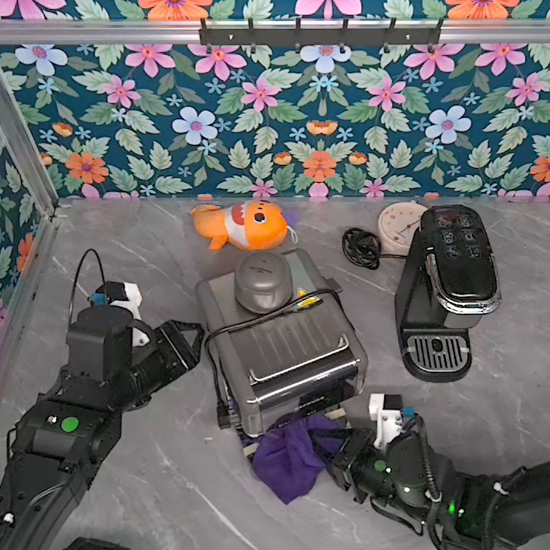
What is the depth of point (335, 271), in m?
1.110
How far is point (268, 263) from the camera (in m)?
0.714
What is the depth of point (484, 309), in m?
0.804
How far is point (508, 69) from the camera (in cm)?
102.8
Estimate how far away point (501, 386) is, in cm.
95.5
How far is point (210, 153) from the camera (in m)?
1.174
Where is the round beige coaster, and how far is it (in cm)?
(398, 223), 115.4 cm
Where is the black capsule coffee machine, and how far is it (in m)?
(447, 275), 0.820 m
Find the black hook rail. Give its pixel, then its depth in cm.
(250, 37), 93.5 cm
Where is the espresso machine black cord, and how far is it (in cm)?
(338, 303), 76.1 cm
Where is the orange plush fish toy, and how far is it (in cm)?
(254, 225), 106.9 cm
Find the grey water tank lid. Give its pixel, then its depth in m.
(263, 278), 0.705 m
